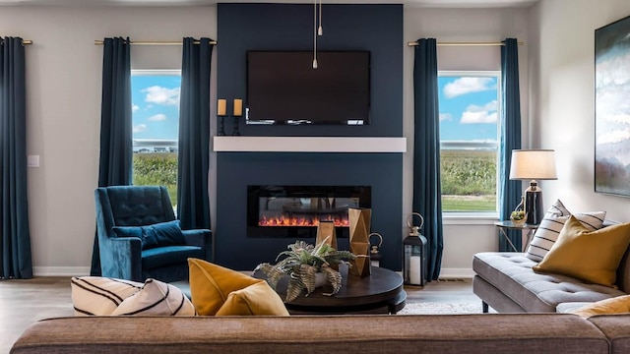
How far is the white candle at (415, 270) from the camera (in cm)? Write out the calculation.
Edges: (415, 255), (415, 285)
Actual size ≈ 28.3 cm
Apparent size = 285 - 255 = 30 px
Focal length ≈ 480 px
Distance from the camera = focal length × actual size / apparent size = 480 × 28.3 / 30 = 452.8 cm
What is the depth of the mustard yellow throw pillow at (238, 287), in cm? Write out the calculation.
Edges: (191, 299), (282, 299)
Actual size ≈ 26.1 cm
Apparent size = 282 - 191 = 91 px
Distance from the camera = focal length × actual size / apparent size = 480 × 26.1 / 91 = 137.7 cm
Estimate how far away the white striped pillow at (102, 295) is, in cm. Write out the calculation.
Edges: (70, 285), (143, 285)
Actual size ≈ 20.3 cm
Apparent size = 143 - 70 = 73 px
Distance from the camera = focal length × actual size / apparent size = 480 × 20.3 / 73 = 133.5 cm
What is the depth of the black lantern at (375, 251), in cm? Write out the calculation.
Edges: (376, 232), (376, 266)
Actual size ≈ 32.3 cm
Apparent size = 266 - 232 = 34 px
Distance from the camera = focal length × actual size / apparent size = 480 × 32.3 / 34 = 456.0 cm
